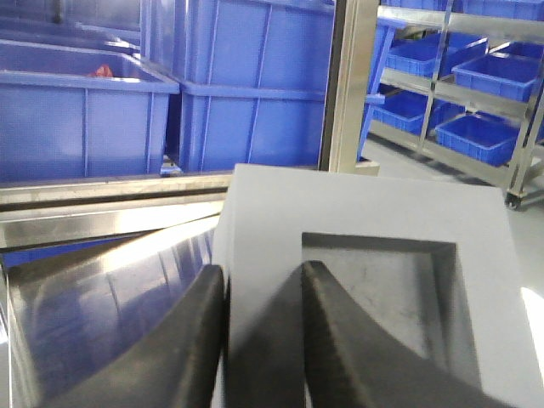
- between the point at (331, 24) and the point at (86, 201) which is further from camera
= point at (331, 24)
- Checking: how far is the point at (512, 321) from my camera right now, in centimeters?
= 12.5
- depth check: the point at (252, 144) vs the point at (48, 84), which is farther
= point at (252, 144)
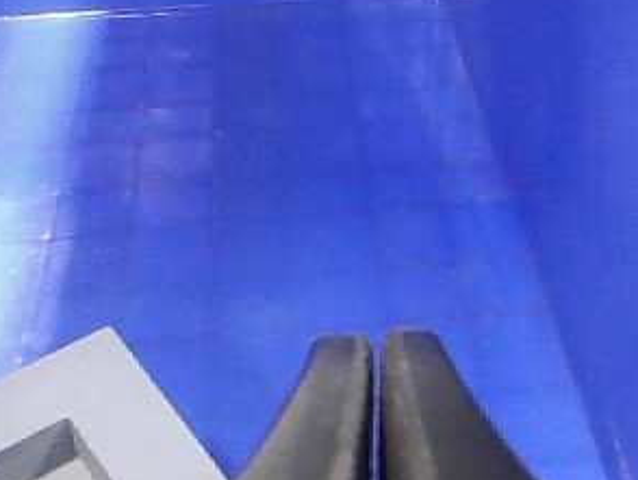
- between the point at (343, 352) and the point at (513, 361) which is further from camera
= point at (513, 361)
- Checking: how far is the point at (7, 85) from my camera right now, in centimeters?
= 52.2
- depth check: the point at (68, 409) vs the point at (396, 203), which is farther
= point at (396, 203)
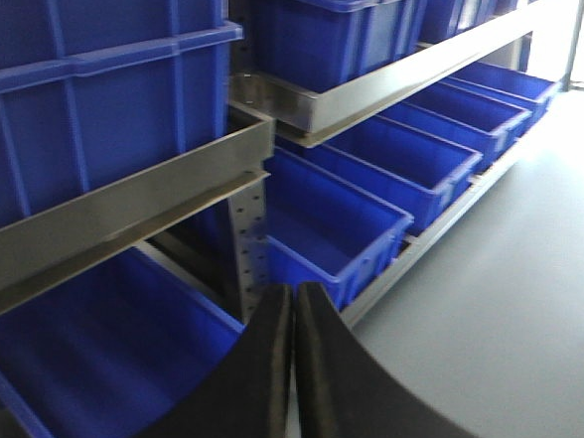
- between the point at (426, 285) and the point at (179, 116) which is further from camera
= point at (426, 285)
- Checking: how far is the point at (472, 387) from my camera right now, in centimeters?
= 132.1
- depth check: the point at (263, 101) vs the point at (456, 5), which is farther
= point at (456, 5)
